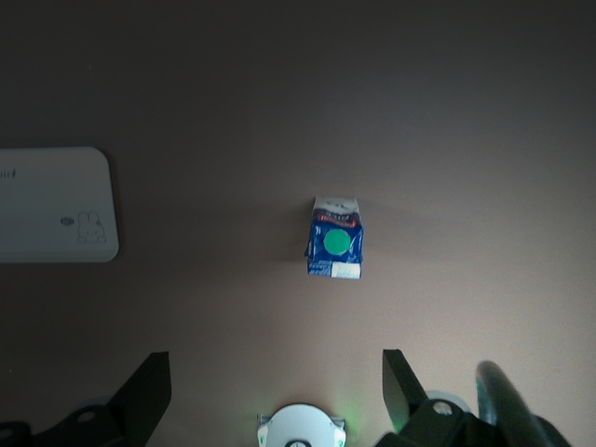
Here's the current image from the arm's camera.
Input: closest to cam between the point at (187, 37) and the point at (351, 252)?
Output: The point at (351, 252).
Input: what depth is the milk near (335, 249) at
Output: 0.477 meters.
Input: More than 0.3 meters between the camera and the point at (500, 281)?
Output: Yes.
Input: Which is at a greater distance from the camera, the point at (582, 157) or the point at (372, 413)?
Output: The point at (372, 413).
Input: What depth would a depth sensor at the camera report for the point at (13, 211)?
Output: 0.697 meters.
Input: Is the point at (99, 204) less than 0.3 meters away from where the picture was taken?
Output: No.
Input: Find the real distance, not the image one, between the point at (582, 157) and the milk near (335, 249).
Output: 0.498 meters.
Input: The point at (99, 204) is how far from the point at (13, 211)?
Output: 0.176 meters.
